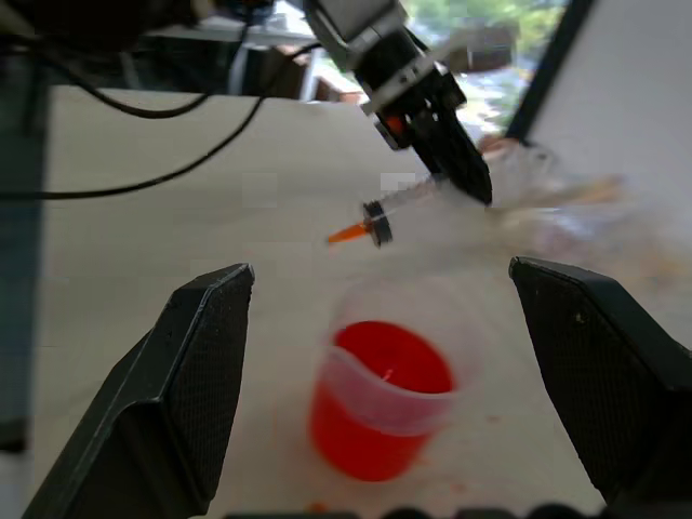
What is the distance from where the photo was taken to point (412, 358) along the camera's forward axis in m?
0.28

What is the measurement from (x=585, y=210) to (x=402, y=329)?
0.36 meters

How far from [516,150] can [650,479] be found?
583 mm

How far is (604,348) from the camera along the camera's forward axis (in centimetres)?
6.8

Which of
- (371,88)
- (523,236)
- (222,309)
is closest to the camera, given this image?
(222,309)

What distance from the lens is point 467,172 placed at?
305 mm

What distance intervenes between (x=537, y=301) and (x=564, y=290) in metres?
0.01

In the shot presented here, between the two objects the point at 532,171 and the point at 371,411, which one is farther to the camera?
the point at 532,171

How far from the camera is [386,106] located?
11.80 inches

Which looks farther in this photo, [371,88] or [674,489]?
[371,88]

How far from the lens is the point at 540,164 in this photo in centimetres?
57.0

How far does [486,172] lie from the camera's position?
0.31 m

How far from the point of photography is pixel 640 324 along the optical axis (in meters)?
0.07

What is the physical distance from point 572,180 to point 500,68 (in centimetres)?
34.1

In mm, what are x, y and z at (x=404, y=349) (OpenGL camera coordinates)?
(42, -59, -281)

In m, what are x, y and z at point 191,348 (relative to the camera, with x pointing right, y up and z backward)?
(-0.023, -0.014, -0.066)

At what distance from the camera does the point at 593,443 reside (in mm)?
72

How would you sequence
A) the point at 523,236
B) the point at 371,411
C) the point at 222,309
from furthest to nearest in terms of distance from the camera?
the point at 523,236 > the point at 371,411 > the point at 222,309

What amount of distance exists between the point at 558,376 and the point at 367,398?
0.15 m

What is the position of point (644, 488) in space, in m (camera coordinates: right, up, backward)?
(0.045, -0.033, -0.062)

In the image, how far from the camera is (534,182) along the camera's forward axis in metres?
0.55

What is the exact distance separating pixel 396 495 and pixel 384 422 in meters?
0.07

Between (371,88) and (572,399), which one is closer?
(572,399)
